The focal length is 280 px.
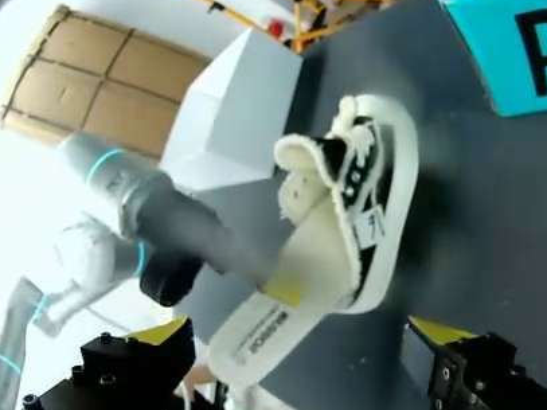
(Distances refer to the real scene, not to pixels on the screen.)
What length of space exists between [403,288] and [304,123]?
1.115 feet

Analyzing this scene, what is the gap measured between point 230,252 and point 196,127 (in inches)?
24.35

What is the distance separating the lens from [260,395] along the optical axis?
1.40 meters

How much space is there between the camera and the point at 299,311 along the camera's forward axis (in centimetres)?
25.7

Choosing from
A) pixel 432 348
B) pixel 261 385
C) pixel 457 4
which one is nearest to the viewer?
pixel 432 348

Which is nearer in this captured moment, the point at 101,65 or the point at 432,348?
the point at 432,348

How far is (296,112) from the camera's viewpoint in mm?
529

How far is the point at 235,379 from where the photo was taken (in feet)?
0.76

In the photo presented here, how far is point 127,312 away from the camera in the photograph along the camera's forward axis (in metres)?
1.42

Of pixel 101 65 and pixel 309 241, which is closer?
pixel 309 241

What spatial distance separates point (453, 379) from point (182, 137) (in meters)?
0.82

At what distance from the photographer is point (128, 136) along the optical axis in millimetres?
1352

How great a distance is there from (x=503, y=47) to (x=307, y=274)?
0.27 metres

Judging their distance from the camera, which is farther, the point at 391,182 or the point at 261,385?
the point at 261,385

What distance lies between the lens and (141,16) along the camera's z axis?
1467mm

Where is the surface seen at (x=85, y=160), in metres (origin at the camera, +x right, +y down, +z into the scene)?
(-0.240, -0.060, 0.302)

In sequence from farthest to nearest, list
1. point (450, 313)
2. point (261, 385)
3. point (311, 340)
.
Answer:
1. point (261, 385)
2. point (311, 340)
3. point (450, 313)

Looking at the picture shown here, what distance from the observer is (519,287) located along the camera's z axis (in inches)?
6.52

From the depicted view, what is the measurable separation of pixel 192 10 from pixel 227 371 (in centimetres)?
222.0

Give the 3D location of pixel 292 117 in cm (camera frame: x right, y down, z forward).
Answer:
(3.4, -17.0, 53.7)

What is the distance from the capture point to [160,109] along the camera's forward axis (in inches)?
56.95

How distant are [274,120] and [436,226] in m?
0.37

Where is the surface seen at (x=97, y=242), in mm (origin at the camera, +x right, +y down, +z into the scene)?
(-221, 42, 304)
